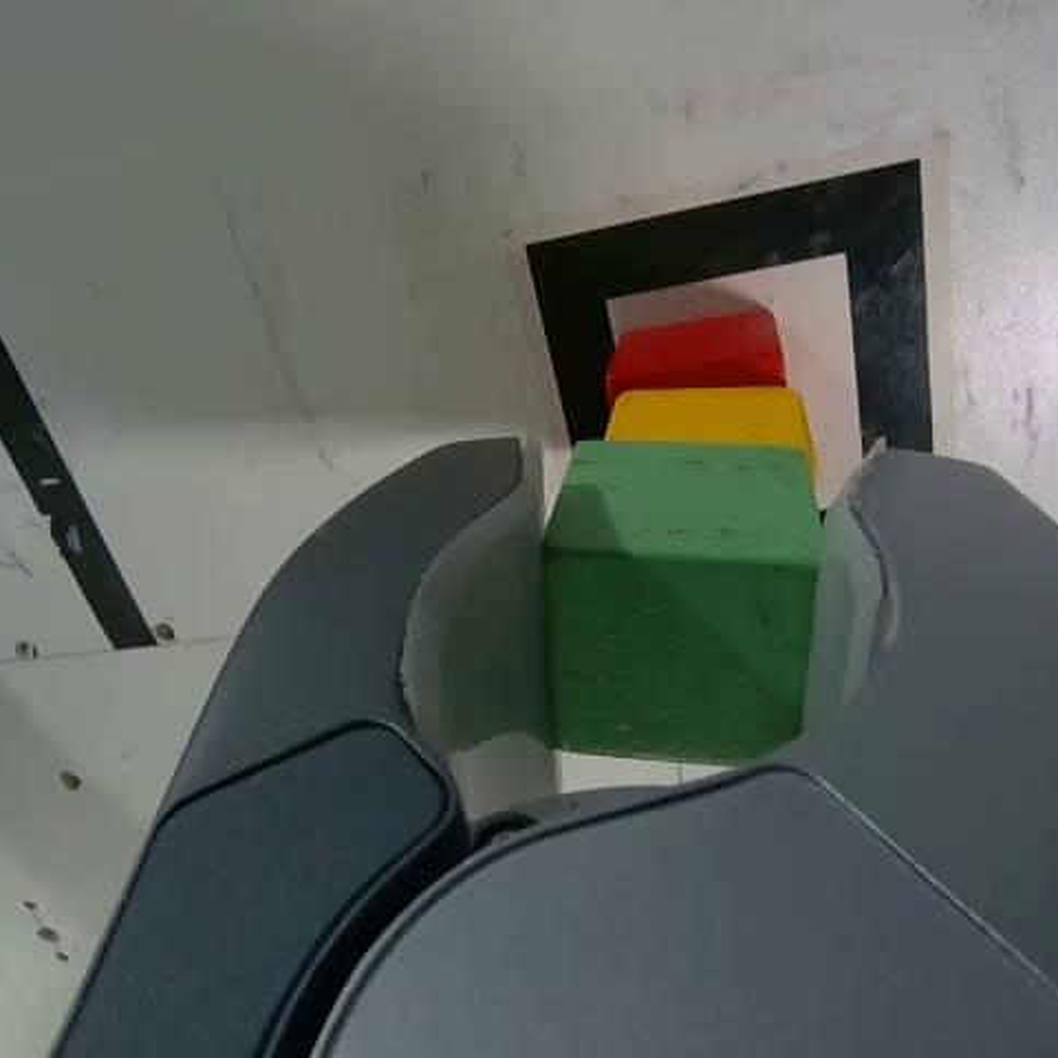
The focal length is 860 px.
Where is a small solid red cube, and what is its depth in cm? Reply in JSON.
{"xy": [724, 351], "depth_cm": 19.6}
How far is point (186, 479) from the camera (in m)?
0.280
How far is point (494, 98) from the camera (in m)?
0.211
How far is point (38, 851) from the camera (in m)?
0.390
